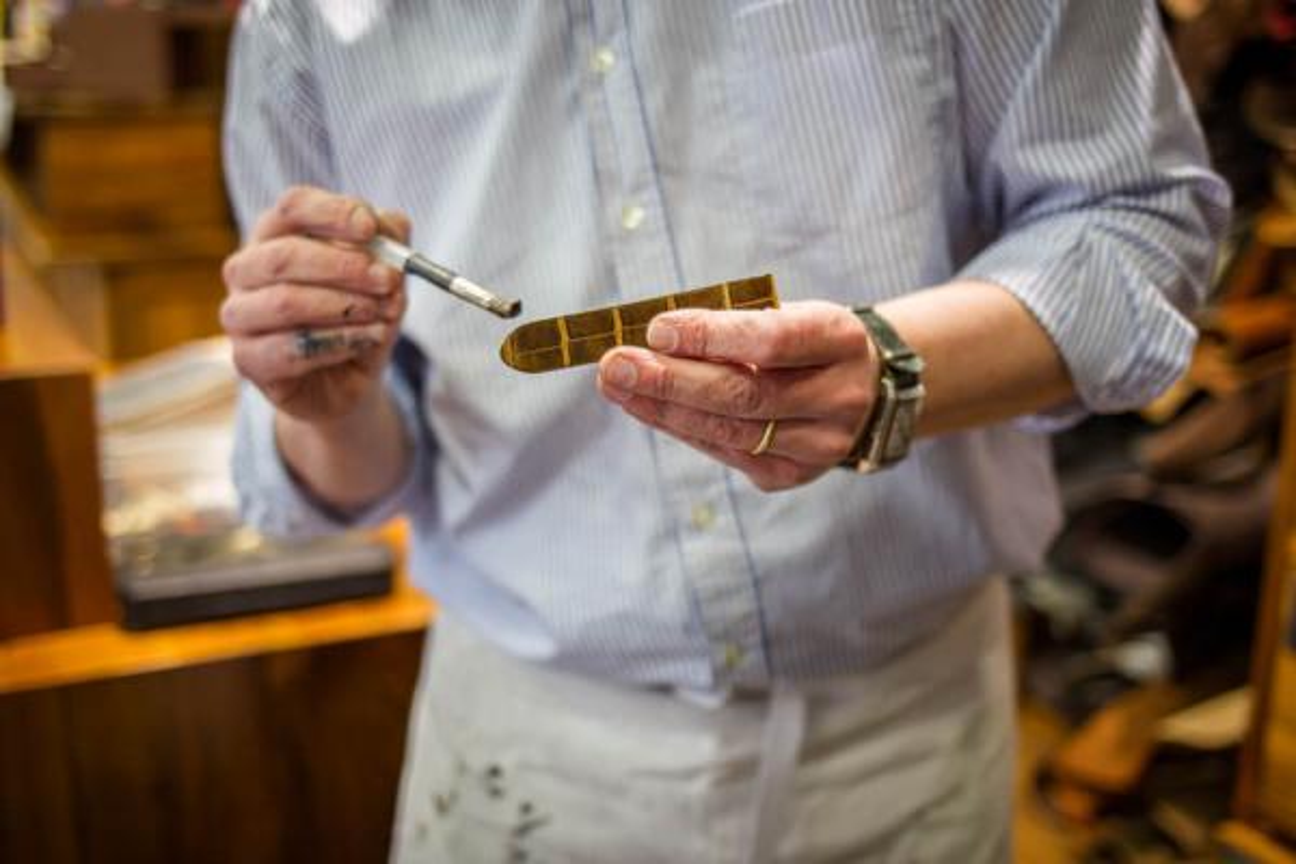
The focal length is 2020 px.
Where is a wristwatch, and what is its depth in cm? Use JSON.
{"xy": [888, 398], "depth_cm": 86.0}
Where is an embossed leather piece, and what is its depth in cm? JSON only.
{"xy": [621, 325], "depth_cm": 82.1}
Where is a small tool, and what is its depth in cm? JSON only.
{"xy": [441, 277], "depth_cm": 89.7}
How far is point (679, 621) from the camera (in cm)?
101.7
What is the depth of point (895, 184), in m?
0.976
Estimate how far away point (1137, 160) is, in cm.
96.5
